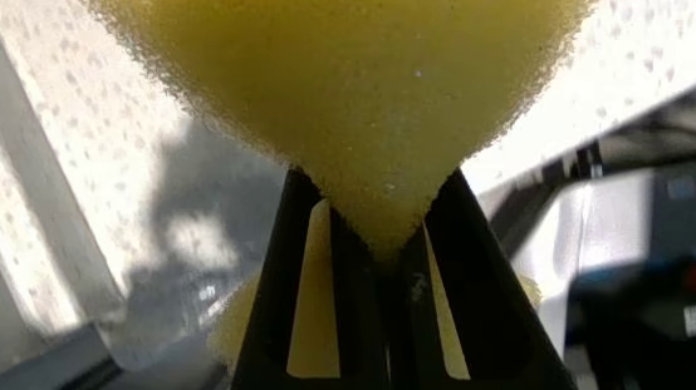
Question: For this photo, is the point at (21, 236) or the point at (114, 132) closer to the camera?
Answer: the point at (21, 236)

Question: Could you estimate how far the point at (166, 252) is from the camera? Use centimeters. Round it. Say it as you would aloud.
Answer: thirty centimetres

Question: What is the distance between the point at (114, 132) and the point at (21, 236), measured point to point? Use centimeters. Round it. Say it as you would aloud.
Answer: six centimetres

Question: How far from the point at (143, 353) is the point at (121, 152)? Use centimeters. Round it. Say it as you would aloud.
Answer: seven centimetres

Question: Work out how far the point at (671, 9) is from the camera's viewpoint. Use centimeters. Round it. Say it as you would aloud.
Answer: twenty-nine centimetres

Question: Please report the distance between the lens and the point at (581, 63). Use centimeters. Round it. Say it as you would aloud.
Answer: twenty-nine centimetres

